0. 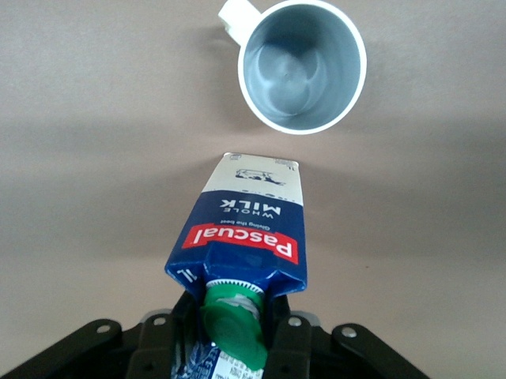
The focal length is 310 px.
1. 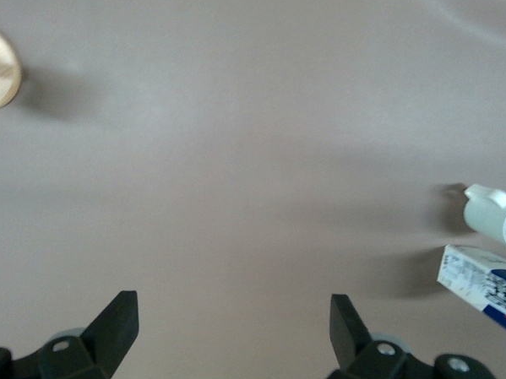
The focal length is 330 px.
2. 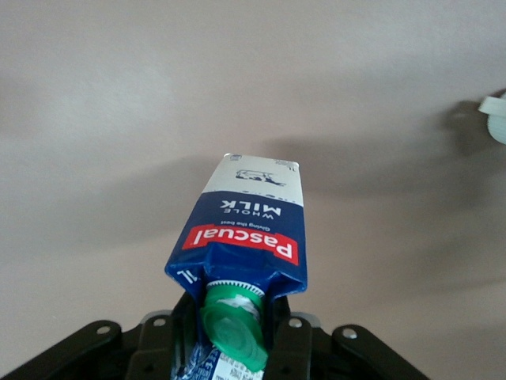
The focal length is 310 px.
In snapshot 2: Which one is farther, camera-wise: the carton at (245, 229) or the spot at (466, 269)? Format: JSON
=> {"estimate": "spot at (466, 269)"}
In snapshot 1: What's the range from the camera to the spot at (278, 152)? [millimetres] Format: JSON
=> {"estimate_mm": 553}
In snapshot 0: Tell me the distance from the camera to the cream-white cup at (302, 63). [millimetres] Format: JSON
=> {"estimate_mm": 284}
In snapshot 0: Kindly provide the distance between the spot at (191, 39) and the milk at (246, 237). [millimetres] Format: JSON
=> {"estimate_mm": 210}
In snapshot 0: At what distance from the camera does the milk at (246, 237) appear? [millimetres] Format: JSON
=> {"estimate_mm": 155}
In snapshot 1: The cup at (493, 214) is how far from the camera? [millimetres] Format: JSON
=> {"estimate_mm": 508}
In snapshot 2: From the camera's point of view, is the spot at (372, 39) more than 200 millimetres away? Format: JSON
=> {"estimate": true}
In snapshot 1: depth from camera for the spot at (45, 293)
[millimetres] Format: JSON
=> {"estimate_mm": 588}
